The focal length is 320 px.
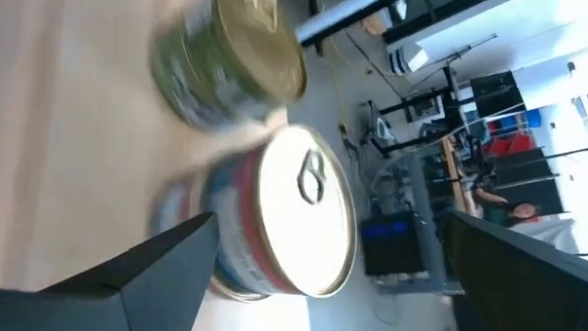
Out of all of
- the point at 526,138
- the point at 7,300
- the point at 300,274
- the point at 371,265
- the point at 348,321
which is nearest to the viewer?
the point at 7,300

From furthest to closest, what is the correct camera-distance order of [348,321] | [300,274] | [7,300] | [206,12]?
[348,321] → [206,12] → [300,274] → [7,300]

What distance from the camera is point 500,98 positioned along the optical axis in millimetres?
2687

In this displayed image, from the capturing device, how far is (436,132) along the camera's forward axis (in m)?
3.119

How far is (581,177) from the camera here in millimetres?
3262

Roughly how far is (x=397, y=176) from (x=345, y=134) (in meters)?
0.717

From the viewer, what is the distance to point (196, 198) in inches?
6.60

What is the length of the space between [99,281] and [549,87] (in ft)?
19.780

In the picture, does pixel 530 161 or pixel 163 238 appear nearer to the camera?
pixel 163 238

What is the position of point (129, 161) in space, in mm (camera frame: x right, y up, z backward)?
(-90, 2, -176)

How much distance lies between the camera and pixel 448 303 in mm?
4198

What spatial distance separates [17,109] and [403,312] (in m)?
3.557

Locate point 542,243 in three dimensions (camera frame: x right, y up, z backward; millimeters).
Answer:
(61, -19, -74)

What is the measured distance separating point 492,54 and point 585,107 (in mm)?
1506

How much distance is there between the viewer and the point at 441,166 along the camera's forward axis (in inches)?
110.73

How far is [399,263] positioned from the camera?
251.9 cm

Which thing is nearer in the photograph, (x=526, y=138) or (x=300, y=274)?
(x=300, y=274)

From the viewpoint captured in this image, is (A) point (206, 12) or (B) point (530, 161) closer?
(A) point (206, 12)

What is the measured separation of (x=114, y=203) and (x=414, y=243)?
102.66 inches

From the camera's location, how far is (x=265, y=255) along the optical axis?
0.452 ft

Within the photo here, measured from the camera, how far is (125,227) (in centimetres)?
16.5

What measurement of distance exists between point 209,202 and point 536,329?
0.135m

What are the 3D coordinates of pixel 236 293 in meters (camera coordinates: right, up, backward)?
(-0.031, -0.068, -0.168)
